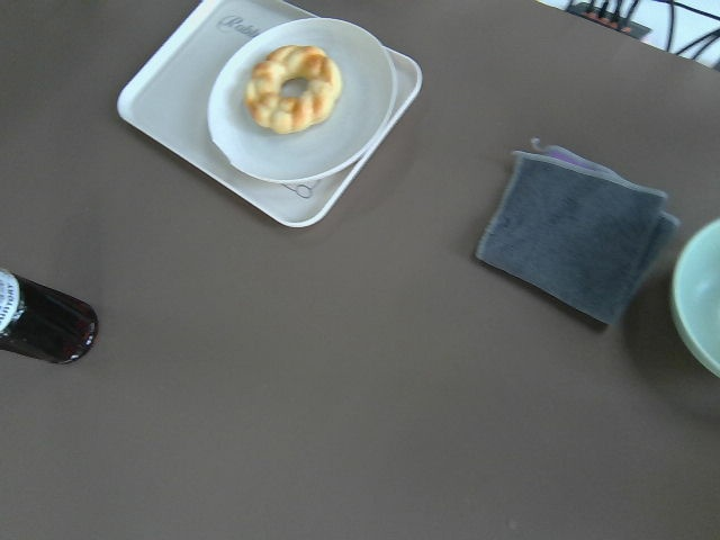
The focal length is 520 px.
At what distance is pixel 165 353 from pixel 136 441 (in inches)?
3.15

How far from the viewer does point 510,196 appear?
1.534 feet

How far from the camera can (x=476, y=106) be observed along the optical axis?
0.515m

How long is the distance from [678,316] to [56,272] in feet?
1.880

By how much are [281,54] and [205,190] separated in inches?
6.50

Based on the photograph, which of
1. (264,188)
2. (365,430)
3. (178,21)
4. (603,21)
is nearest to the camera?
(365,430)

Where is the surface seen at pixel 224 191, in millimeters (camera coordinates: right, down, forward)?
(-142, -80, 540)

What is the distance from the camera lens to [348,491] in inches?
16.26

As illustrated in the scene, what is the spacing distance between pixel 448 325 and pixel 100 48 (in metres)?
0.564

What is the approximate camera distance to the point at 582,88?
0.498 m

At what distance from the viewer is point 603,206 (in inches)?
17.50

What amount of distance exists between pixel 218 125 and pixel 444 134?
0.774 feet

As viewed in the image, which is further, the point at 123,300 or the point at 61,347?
the point at 123,300

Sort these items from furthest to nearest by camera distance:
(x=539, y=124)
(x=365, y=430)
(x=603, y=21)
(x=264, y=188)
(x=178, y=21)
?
(x=178, y=21) → (x=603, y=21) → (x=264, y=188) → (x=539, y=124) → (x=365, y=430)

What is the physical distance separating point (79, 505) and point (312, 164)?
374 mm

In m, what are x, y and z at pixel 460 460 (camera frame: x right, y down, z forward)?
(0.077, 0.150, 0.405)

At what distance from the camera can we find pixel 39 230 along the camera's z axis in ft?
1.879

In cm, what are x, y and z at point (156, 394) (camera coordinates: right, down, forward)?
(-18.7, 11.5, 47.5)

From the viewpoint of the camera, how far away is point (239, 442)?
44.4cm

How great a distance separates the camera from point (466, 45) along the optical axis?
0.543 meters

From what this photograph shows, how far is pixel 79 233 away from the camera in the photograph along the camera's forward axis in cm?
56.0

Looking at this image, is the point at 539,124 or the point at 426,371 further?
the point at 539,124

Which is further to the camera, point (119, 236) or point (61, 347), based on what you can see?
point (119, 236)
